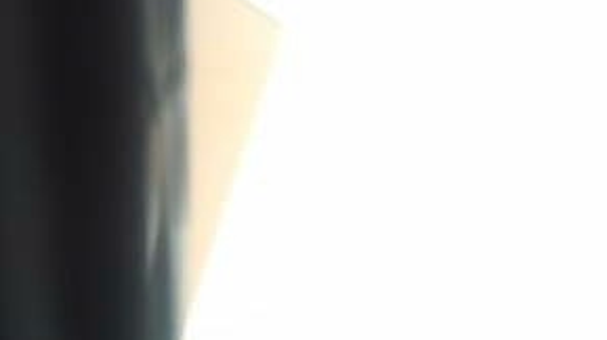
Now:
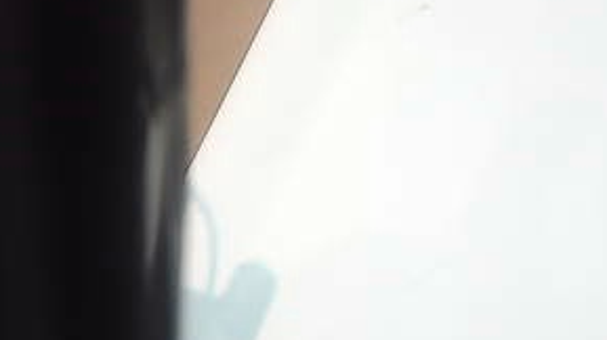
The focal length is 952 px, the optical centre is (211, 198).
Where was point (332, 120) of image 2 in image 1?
[320, 236]
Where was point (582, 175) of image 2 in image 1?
[571, 278]
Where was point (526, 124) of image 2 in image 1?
[508, 225]
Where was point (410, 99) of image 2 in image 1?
[393, 206]
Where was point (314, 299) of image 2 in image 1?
out of view
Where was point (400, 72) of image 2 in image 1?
[380, 177]
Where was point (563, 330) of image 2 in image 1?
out of view
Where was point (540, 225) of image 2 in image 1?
out of view
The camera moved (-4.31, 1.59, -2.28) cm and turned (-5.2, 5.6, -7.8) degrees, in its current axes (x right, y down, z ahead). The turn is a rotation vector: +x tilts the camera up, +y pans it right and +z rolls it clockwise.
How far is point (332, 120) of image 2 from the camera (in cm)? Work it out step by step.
Match in image 1: (320, 236)
Lens distortion: small
Corrected for the turn = (320, 236) rotated by (5.2, -5.6, 7.8) degrees = (226, 158)
Disparity in x = 226 − 332 = -106 px
Pixels from centre = 226 − 211 = 15 px
Depth = (focal length × move right − pixels from centre × move ahead) ÷ disparity = (952 × (-4.31) − 15 × (-2.28)) ÷ (-106) = (-4103.12 − (-34.2)) ÷ (-106) = -4068.92 ÷ (-106) = 38.4 cm
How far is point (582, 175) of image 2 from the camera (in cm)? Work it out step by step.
Match in image 1: (571, 278)
Lens distortion: small
Corrected for the turn = (571, 278) rotated by (5.2, -5.6, 7.8) degrees = (459, 231)
Disparity in x = 459 − 582 = -123 px
Pixels from centre = 459 − 211 = 248 px
Depth = (focal length × move right − pixels from centre × move ahead) ÷ disparity = (952 × (-4.31) − 248 × (-2.28)) ÷ (-123) = (-4103.12 − (-565.44)) ÷ (-123) = -3537.68 ÷ (-123) = 28.8 cm
